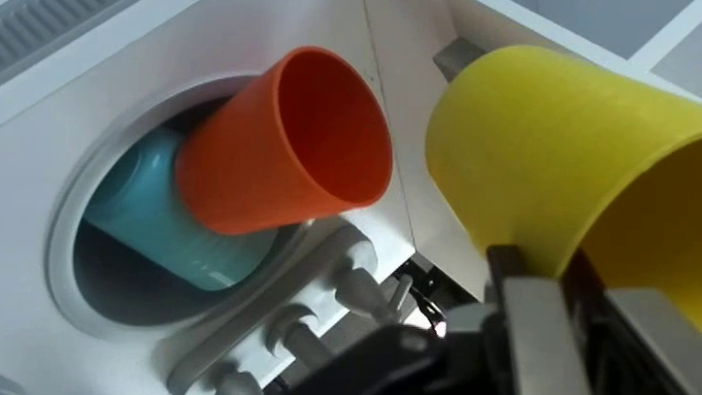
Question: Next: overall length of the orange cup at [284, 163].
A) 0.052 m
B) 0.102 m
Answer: B

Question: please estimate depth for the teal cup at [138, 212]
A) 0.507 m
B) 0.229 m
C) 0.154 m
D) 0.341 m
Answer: D

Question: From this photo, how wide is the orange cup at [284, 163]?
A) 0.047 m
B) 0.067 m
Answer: B

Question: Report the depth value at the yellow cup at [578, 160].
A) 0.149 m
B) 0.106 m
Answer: A

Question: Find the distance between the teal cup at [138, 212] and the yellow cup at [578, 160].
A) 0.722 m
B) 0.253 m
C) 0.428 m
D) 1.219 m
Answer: B

